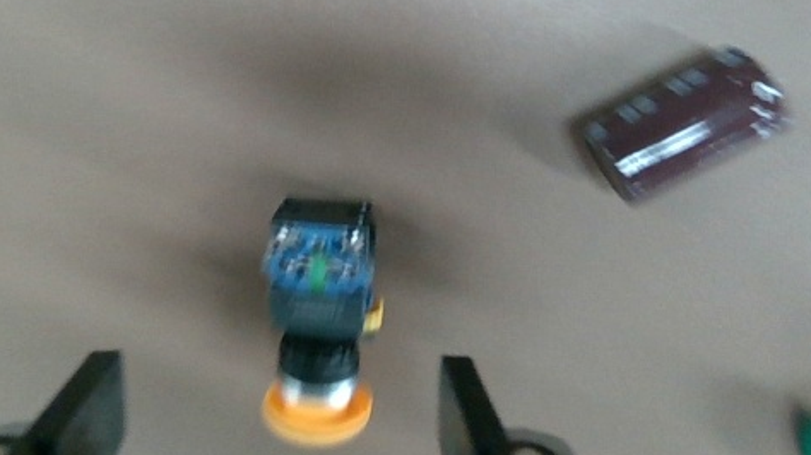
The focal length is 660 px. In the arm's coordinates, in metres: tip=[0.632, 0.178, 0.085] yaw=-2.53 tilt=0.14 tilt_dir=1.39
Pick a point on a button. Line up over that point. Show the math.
Button: at (320, 317)
Where the gripper would land: (311, 288)
Gap right in the picture ≈ 0.003 m
Gap up in the picture ≈ -0.010 m
Picture right, in the arm's axes = (cos(yaw), sin(yaw)) = (cos(-2.53), sin(-2.53)) = (-0.819, -0.574)
Picture up, in the arm's axes = (-sin(yaw), cos(yaw)) = (0.574, -0.819)
Move = gap right × picture right + gap up × picture up = 0.003 × (-0.819, -0.574) + (-0.010) × (0.574, -0.819) = (-0.008, 0.006) m
Target = tip + move = (0.632, 0.178) + (-0.008, 0.006) = (0.624, 0.184) m
Distance to move = √((-0.008)² + 0.006²) = 0.010 m
Lined up already (within 0.02 m)? 0.010 < 0.02, so yes
